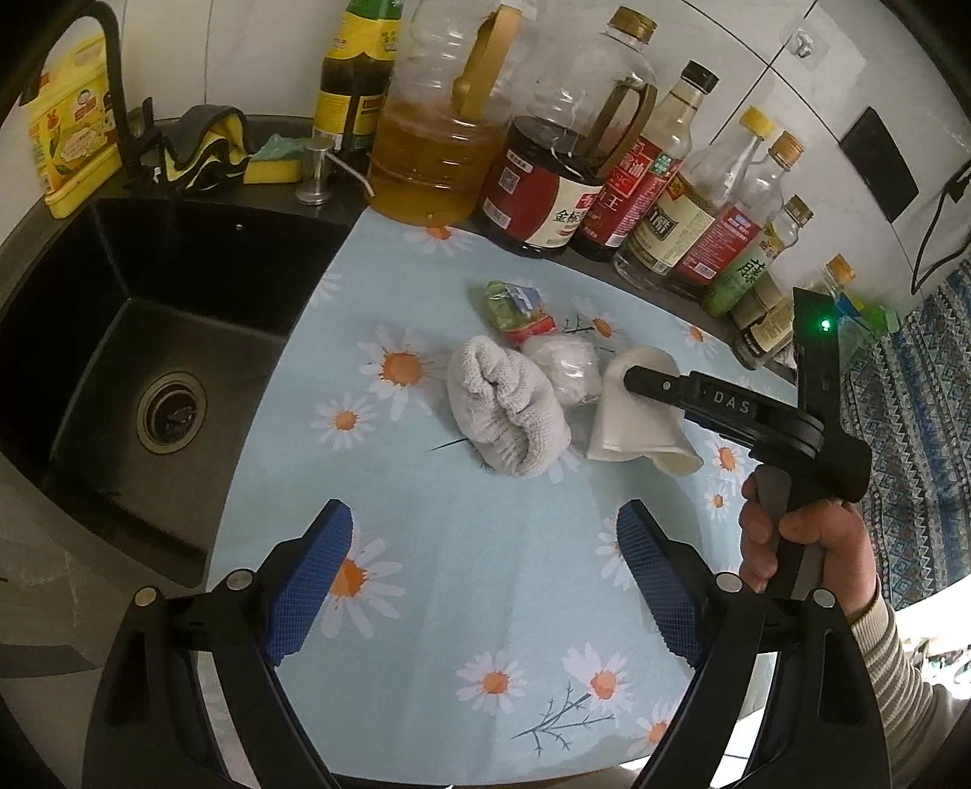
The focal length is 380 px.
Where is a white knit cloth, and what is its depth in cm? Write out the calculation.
Pixel: (507, 409)
Opposite edges: (457, 349), (553, 462)
Span in pixels = √((553 - 457)² + (462 - 349)²) = 148 px
Real span ≈ 8.2 cm
Distance = focal length · real span / span in pixels = 380 · 8.2 / 148 = 21.1 cm
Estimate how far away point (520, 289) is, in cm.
28.5
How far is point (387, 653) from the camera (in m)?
0.161
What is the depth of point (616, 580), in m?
0.220
